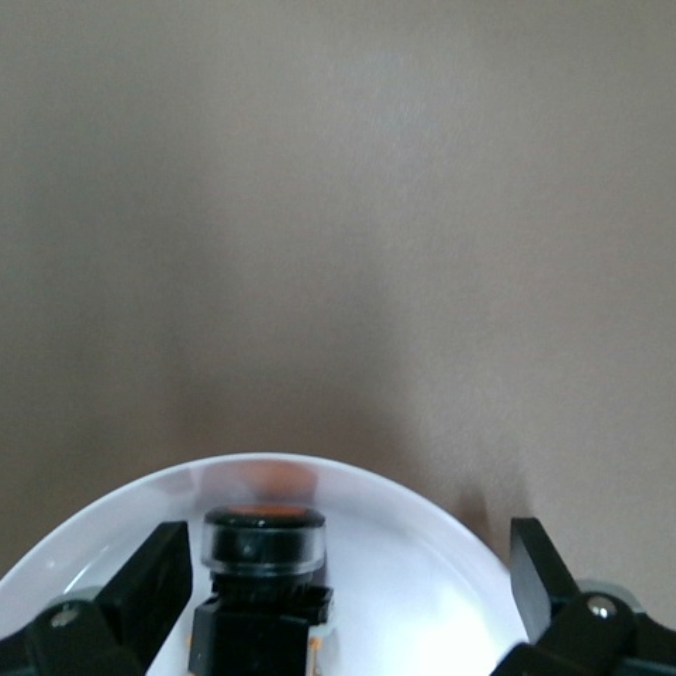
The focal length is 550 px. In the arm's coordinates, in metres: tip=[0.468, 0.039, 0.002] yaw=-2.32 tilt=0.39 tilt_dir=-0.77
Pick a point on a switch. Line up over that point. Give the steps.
Switch: at (264, 562)
Where the gripper would land: (349, 538)
Gap right in the image ≈ -0.022 m
Gap up in the image ≈ -0.004 m
Image right, in the arm's axes = (cos(yaw), sin(yaw)) = (cos(-2.32), sin(-2.32)) = (-0.681, -0.732)
Image up, in the arm's axes = (-sin(yaw), cos(yaw)) = (0.732, -0.681)
Move = gap right × image right + gap up × image up = -0.022 × (-0.681, -0.732) + (-0.004) × (0.732, -0.681) = (0.012, 0.019) m
Goal = tip + move = (0.468, 0.039) + (0.012, 0.019) = (0.480, 0.058) m
Distance to move = √(0.012² + 0.019²) = 0.022 m
Lined up before the move (within 0.02 m)? 0.022 ≥ 0.02, so no
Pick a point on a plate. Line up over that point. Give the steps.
Plate: at (417, 562)
Where the gripper would land: (349, 538)
Gap right in the image ≈ 0.020 m
Gap up in the image ≈ -0.007 m
Image right, in the arm's axes = (cos(yaw), sin(yaw)) = (cos(-2.32), sin(-2.32)) = (-0.681, -0.732)
Image up, in the arm's axes = (-sin(yaw), cos(yaw)) = (0.732, -0.681)
Move = gap right × image right + gap up × image up = 0.020 × (-0.681, -0.732) + (-0.007) × (0.732, -0.681) = (-0.019, -0.010) m
Goal = tip + move = (0.468, 0.039) + (-0.019, -0.010) = (0.449, 0.029) m
Distance to move = √((-0.019)² + (-0.010)²) = 0.021 m
Lined up before the move (within 0.02 m)? 0.021 ≥ 0.02, so no
